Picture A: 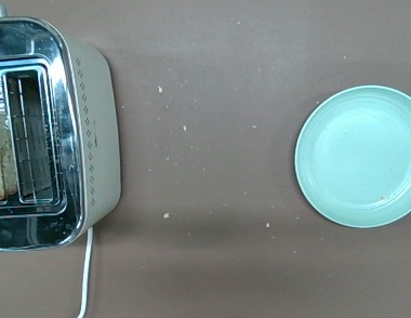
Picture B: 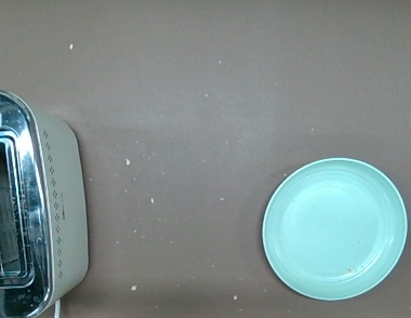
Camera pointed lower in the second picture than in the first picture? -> no
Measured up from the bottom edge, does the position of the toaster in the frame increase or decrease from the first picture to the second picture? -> decrease
